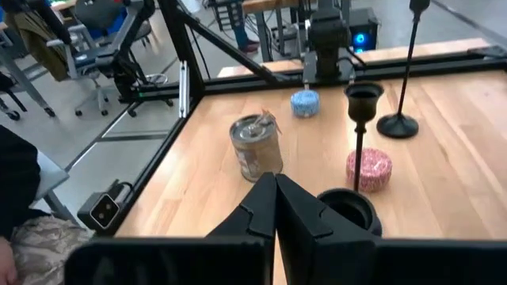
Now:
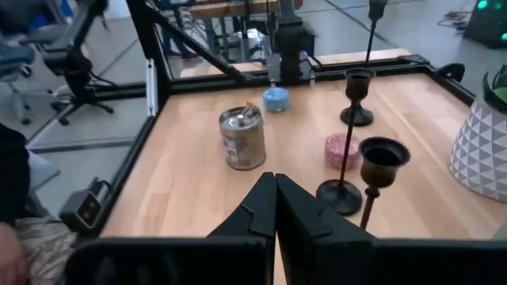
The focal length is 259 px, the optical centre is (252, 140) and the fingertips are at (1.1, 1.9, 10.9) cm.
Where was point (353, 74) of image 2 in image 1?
[356, 91]
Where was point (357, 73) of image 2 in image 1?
[362, 88]
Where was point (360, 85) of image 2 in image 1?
[364, 106]
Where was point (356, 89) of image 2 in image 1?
[359, 110]
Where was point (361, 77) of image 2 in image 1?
[367, 94]
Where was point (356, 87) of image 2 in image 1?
[359, 108]
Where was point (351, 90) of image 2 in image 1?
[353, 111]
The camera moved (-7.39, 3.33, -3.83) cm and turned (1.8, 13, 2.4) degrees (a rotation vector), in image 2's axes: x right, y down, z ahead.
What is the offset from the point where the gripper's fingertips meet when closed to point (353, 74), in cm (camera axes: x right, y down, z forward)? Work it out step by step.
Same point in image 1: (356, 91)
Lens distortion: small
With the camera's turn undone = (356, 91) rotated by (-1.8, -13, -2.4) degrees = (290, 99)
Parallax in x = 290 - 353 = -63 px
Pixels from centre = 290 - 252 = 38 px
Depth = (focal length * move right - pixels from centre * move ahead) / parallax = (259 * (-7.39) - 38 * (-3.83)) / (-63) = (-1914.01 - (-145.54)) / (-63) = -1768.47 / (-63) = 28.1 cm
Right of the camera = (x - centre x) * depth / focal length = (353 - 252) * 28.1 / 259 = 11.0 cm
Down from the camera = (y - centre y) * depth / focal length = (74 - 140) * 28.1 / 259 = -7.2 cm
Offset = (right, down, depth) - fingertips = (11.0, -7.2, 28.1) - (1.1, 1.9, 10.9) = (9.9, -9.1, 17.2) cm
Between the fingers? no
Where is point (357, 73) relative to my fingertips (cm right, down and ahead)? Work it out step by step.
Same point in image 1: (362, 88)
Lens distortion: small
With the camera's turn undone = (362, 88) rotated by (-1.8, -13, -2.4) degrees = (295, 96)
Parallax in x = 295 - 357 = -62 px
Pixels from centre = 295 - 252 = 43 px
Depth = (focal length * move right - pixels from centre * move ahead) / parallax = (259 * (-7.39) - 43 * (-3.83)) / (-62) = (-1914.01 - (-164.69)) / (-62) = -1749.32 / (-62) = 28.2 cm
Right of the camera ≈ 11.6 cm
Down from the camera ≈ -7.4 cm
Offset = (right, down, depth) - fingertips = (11.6, -7.4, 28.2) - (1.1, 1.9, 10.9) = (10.5, -9.3, 17.3) cm
Between the fingers? no
